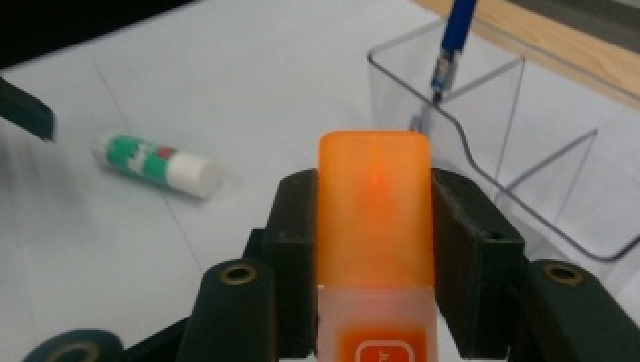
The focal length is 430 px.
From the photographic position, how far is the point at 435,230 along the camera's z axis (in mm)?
81

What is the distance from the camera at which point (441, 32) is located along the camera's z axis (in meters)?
0.214

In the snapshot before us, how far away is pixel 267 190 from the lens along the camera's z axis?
286mm

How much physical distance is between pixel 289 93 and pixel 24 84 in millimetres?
266

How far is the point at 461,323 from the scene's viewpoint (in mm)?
72

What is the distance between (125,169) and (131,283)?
0.282 feet

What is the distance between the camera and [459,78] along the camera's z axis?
0.221 m

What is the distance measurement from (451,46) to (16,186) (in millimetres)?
317

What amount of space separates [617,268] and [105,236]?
275 mm

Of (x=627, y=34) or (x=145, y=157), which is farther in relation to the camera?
(x=627, y=34)

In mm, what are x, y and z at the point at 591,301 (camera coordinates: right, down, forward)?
(39, 17, 59)

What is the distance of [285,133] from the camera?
12.73 inches

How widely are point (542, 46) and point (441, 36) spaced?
0.235m

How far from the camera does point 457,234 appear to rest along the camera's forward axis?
72mm

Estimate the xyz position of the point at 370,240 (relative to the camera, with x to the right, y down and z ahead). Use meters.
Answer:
(0.009, 0.011, 0.079)

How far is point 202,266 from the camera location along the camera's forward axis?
25.3 cm

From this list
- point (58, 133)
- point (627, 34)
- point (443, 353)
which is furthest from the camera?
point (627, 34)

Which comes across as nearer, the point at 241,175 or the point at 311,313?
the point at 311,313

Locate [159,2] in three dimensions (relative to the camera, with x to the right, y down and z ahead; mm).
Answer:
(-319, -353, 861)

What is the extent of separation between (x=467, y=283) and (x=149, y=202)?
0.264m

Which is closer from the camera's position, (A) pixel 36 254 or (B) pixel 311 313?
(B) pixel 311 313

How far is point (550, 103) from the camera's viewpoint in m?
0.189

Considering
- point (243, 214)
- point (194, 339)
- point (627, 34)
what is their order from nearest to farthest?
point (194, 339)
point (243, 214)
point (627, 34)
